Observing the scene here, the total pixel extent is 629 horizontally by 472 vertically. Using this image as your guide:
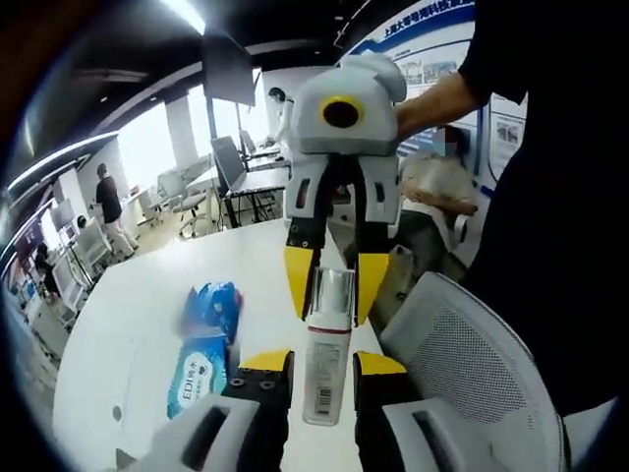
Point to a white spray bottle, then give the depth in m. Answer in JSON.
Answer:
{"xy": [325, 366], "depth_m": 0.118}

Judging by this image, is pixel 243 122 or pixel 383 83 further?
pixel 243 122

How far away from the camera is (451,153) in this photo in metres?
1.068

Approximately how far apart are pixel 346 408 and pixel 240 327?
260 millimetres

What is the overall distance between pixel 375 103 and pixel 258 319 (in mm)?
412

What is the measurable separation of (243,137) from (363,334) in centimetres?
181.7

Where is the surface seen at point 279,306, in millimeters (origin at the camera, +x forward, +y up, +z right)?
(426, -105, -95)

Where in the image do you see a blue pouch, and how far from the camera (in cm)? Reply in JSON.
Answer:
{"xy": [210, 305], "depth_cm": 35.6}

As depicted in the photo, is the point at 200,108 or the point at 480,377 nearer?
the point at 480,377

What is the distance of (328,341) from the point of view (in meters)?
0.121

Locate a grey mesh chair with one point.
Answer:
(472, 375)

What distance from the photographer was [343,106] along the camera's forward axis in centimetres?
10.1

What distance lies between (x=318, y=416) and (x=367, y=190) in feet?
0.542

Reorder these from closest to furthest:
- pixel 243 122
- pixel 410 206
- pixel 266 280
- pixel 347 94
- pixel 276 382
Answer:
1. pixel 276 382
2. pixel 347 94
3. pixel 266 280
4. pixel 410 206
5. pixel 243 122

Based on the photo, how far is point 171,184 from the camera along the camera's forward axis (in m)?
2.088

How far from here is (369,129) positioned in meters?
0.112

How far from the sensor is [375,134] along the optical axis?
115mm

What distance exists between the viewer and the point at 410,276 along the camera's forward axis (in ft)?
4.568

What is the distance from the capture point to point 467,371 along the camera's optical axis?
7.96 inches

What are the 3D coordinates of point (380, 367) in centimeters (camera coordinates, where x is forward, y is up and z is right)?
(8.6, -5.3, 2.7)
